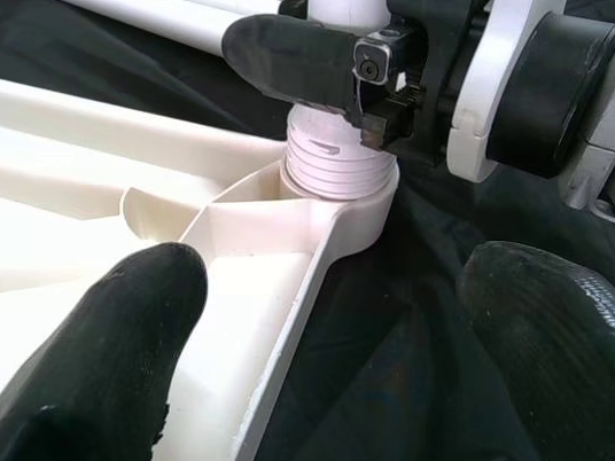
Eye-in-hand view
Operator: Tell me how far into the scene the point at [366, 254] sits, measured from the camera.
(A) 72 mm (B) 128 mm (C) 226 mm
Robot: C
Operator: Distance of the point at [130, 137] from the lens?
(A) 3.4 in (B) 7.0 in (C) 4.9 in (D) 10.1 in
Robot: D
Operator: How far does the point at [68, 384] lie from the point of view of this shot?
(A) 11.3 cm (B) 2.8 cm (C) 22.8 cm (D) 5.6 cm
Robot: D
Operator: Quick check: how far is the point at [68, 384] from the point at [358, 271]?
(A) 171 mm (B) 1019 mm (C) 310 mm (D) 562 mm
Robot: A
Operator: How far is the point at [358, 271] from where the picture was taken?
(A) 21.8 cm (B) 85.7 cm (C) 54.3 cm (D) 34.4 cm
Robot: A
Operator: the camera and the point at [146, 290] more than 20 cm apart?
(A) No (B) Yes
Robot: A
